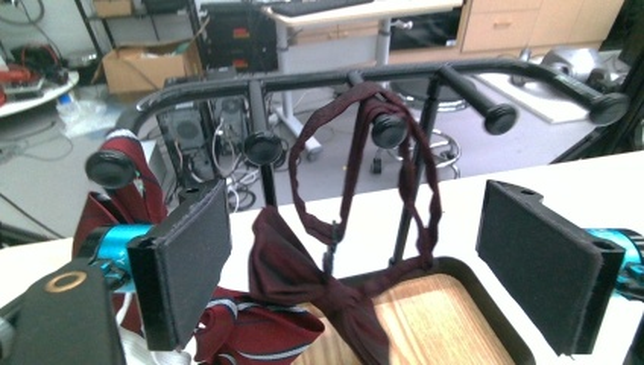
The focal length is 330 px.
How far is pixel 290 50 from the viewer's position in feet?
5.334

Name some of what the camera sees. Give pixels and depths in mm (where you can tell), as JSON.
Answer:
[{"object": "black rack", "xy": [380, 75], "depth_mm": 153}, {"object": "dark red bow tie", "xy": [304, 277]}]

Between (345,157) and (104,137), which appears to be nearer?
(345,157)

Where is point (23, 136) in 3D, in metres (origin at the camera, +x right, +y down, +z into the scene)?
(-1.767, -0.273, 1.934)

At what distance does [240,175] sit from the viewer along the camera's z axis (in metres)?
1.499

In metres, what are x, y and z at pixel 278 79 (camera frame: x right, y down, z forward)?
(-0.019, -0.045, 0.146)

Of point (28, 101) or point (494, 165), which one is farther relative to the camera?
point (28, 101)

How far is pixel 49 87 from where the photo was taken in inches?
84.07

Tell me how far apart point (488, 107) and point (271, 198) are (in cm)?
12.2

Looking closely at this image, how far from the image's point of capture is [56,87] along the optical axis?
2.148m

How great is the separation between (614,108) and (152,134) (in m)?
2.060

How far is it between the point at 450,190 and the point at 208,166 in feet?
4.049

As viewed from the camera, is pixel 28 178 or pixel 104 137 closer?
pixel 28 178

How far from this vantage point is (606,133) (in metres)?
1.156

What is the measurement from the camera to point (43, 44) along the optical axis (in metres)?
2.382

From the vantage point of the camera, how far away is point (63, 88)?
2136 millimetres

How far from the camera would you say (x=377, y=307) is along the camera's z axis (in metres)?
0.255

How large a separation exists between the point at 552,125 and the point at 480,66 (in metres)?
2.093
